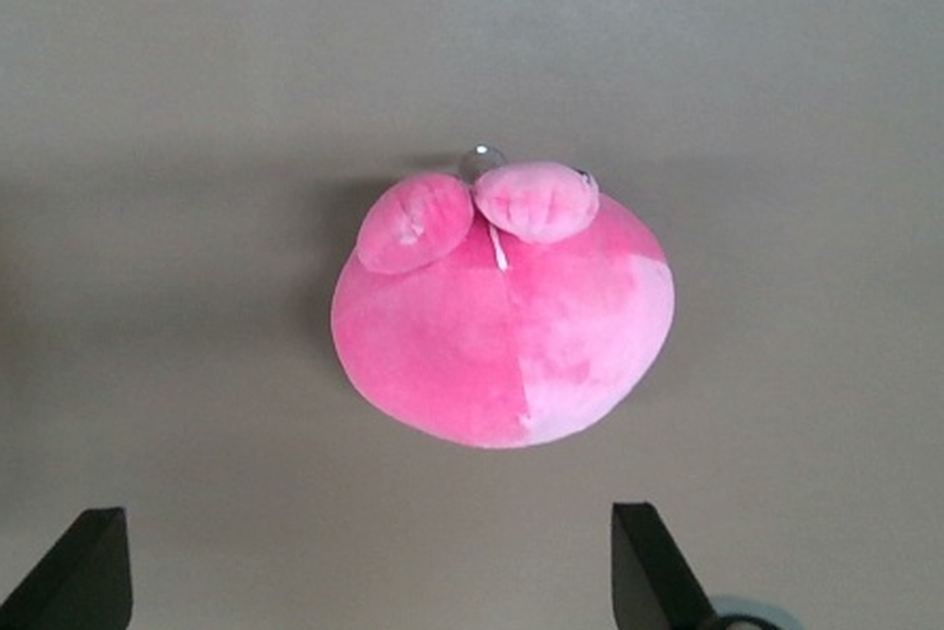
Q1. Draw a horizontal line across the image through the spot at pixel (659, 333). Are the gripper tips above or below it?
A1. Below.

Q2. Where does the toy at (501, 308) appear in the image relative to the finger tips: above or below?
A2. Above.

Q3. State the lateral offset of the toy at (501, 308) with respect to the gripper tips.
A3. Right by 49 millimetres.

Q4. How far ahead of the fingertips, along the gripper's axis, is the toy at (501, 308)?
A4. About 226 millimetres.

